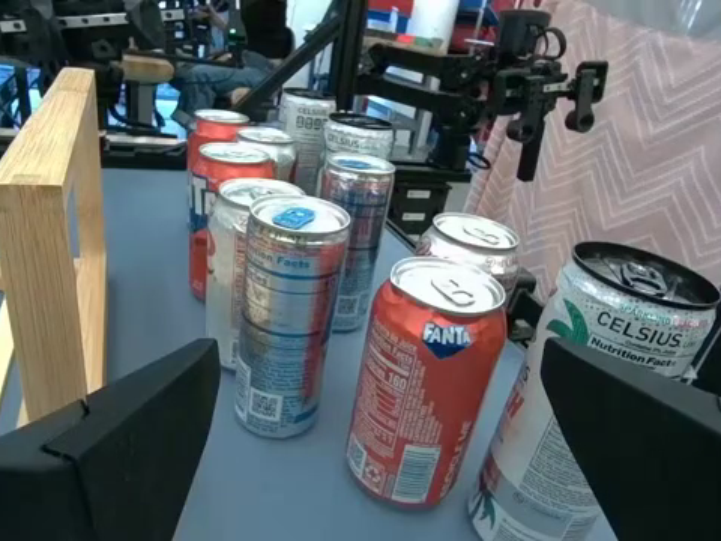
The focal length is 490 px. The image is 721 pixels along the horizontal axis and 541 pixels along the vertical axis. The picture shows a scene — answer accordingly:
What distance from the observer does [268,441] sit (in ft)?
0.902

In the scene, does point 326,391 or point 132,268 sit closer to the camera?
point 326,391

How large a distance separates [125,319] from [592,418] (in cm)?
34.0

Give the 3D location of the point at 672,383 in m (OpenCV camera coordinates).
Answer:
(0.051, 0.019, 0.082)

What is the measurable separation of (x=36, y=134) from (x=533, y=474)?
249 mm

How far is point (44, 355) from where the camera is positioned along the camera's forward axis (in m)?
0.160

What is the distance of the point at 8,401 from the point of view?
257mm

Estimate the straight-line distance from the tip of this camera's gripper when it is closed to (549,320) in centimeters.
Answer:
11.7

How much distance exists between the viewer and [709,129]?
149.2 centimetres

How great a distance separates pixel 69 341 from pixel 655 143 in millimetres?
1823

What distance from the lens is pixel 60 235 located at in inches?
5.80

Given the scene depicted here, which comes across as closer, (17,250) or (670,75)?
(17,250)

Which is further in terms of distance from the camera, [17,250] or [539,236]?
[539,236]

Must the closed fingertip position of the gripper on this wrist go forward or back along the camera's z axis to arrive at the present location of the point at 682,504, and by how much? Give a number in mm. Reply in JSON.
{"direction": "back", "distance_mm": 38}

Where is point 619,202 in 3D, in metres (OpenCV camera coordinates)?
(0.872, -0.230, 1.678)

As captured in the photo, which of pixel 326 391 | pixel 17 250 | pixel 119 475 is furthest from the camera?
pixel 326 391

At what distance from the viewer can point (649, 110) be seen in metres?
1.604

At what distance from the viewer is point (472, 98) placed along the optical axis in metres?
0.845

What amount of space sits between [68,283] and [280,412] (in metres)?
0.153

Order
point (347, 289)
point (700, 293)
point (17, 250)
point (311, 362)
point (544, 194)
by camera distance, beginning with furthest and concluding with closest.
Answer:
point (544, 194) → point (347, 289) → point (311, 362) → point (700, 293) → point (17, 250)

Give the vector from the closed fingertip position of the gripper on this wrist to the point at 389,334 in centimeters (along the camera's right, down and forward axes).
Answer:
(0.8, 0.8, 10.4)

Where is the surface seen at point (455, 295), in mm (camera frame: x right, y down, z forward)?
(41, 11, 212)

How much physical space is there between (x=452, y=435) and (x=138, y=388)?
186 mm

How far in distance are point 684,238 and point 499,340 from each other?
1629 millimetres

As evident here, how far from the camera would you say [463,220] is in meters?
0.320

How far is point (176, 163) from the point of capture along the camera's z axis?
0.705m

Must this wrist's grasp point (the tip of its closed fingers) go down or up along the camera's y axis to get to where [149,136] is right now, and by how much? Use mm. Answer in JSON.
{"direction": "up", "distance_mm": 234}
